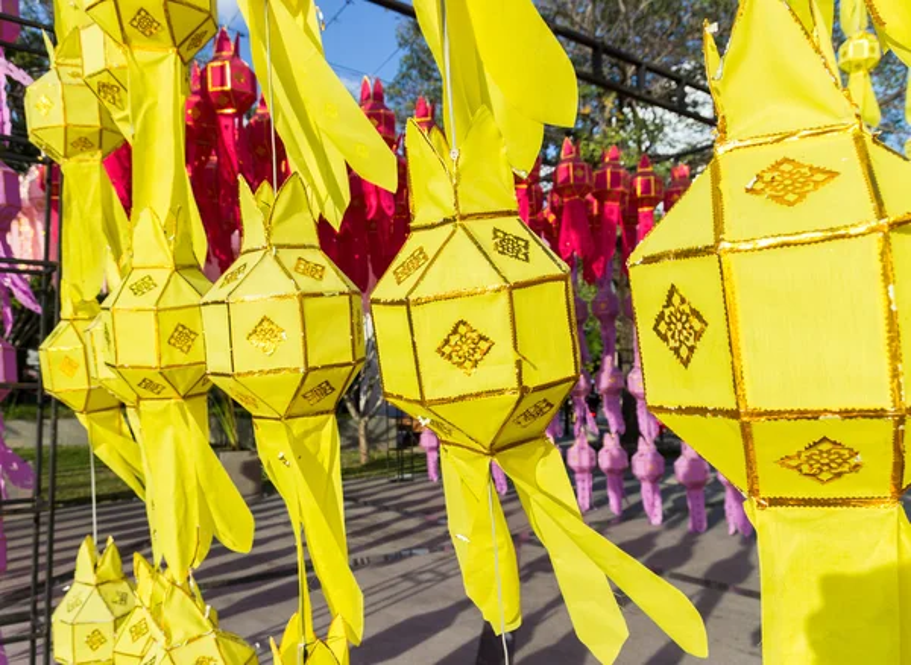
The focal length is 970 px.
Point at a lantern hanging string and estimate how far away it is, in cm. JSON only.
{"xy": [93, 497], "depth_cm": 170.2}
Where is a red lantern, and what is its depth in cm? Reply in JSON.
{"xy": [228, 113], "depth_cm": 274.7}
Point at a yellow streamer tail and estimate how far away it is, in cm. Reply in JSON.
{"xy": [316, 506], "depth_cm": 128.6}
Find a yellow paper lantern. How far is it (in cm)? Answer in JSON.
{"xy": [293, 374], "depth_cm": 120.8}
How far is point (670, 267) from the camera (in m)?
0.885
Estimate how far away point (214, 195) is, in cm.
297.2
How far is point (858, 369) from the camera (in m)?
0.831
